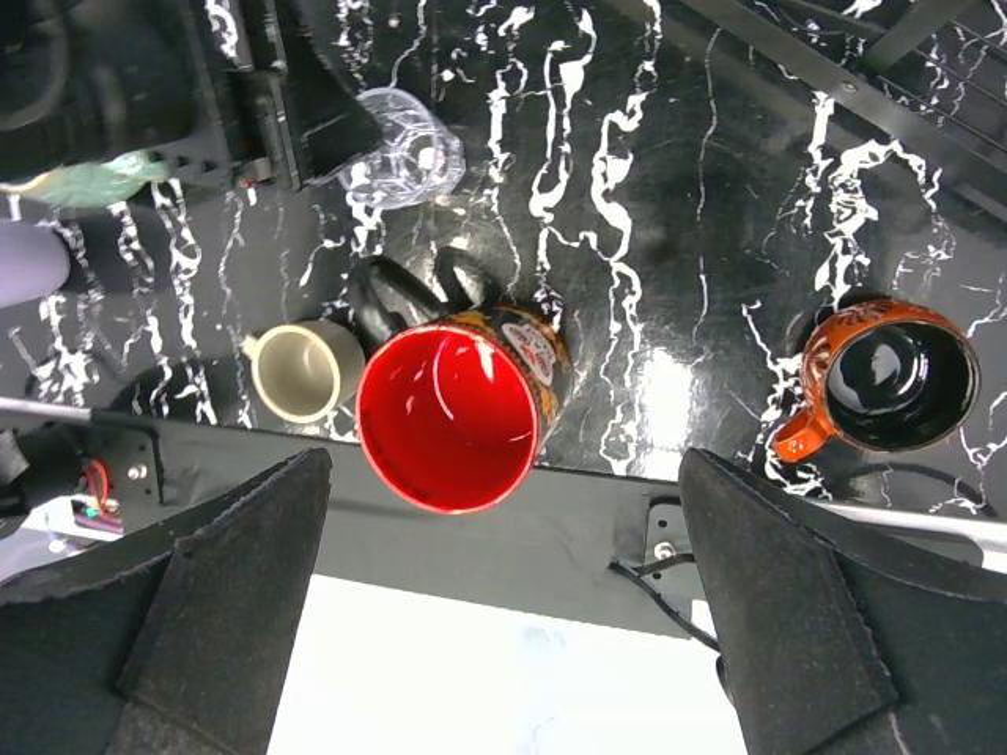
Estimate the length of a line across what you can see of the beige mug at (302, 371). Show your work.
Actual span ~ 7.5 cm
Opposite edges: (255, 388), (361, 351)
Span in pixels = sqrt((361 - 255)**2 + (388 - 351)**2) = 112 px
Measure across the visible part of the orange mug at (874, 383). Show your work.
Actual span ~ 7.9 cm
Opposite edges: (866, 302), (881, 451)
Span in pixels = sqrt((881 - 866)**2 + (451 - 302)**2) = 150 px
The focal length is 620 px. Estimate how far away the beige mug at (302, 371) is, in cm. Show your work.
Distance from the camera = focal length * actual span / span in pixels = 620 * 7.5 / 112 = 41.5 cm
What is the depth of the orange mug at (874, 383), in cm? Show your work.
Distance from the camera = focal length * actual span / span in pixels = 620 * 7.9 / 150 = 32.7 cm
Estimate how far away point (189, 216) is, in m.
0.46
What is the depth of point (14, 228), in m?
0.46
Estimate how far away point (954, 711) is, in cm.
6.1
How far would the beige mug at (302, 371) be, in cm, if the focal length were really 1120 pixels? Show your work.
Distance from the camera = focal length * actual span / span in pixels = 1120 * 7.5 / 112 = 75.0 cm
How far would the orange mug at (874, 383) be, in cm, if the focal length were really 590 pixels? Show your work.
Distance from the camera = focal length * actual span / span in pixels = 590 * 7.9 / 150 = 31.1 cm
